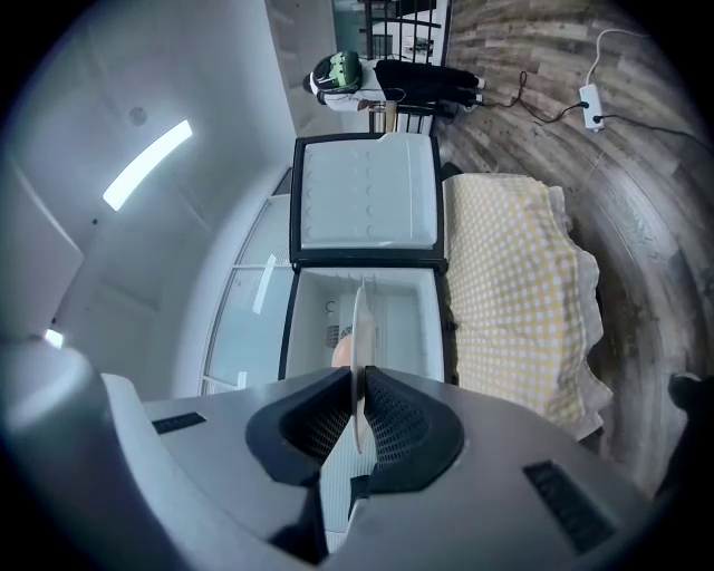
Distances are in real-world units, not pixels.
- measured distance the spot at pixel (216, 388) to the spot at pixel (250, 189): 2.74 m
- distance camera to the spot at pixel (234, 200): 2.14 m
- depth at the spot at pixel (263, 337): 1.23 m
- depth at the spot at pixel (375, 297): 0.69 m
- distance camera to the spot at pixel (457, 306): 0.42 m
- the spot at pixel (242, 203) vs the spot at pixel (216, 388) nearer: the spot at pixel (216, 388)
